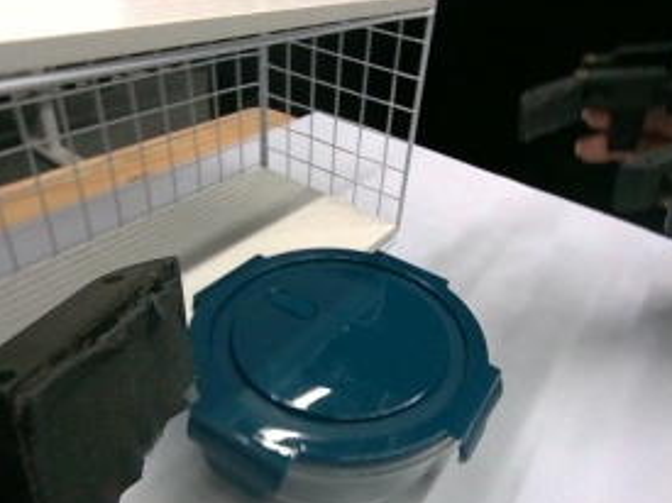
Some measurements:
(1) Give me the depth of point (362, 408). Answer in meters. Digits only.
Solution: 0.225
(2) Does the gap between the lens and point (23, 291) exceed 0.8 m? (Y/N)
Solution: N
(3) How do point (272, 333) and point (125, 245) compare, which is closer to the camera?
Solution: point (272, 333)
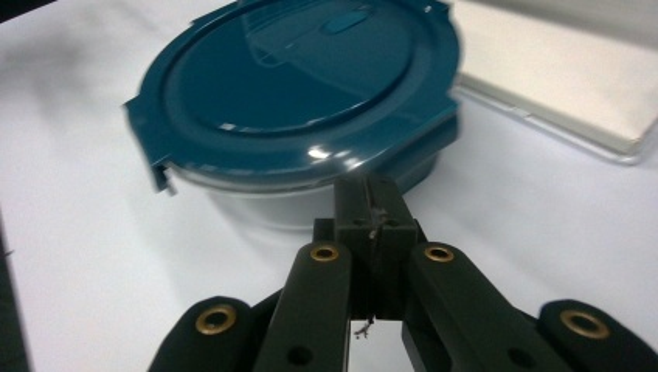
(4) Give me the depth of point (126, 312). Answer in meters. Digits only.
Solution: 0.161
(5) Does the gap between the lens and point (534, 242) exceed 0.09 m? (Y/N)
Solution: Y
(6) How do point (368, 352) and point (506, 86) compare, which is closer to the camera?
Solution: point (368, 352)
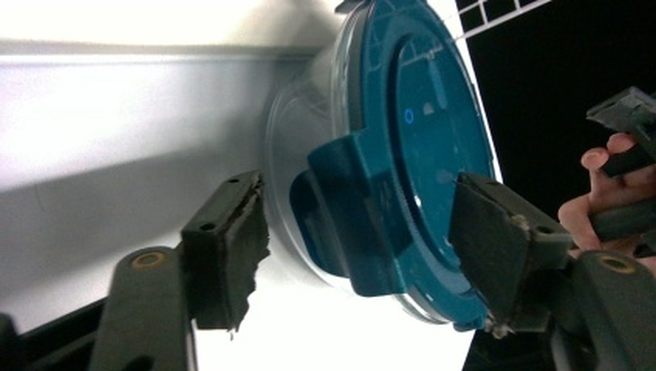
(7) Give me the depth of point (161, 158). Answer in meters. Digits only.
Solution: 0.121
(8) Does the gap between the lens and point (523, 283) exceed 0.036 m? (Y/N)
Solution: Y
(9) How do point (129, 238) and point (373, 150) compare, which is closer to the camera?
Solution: point (373, 150)
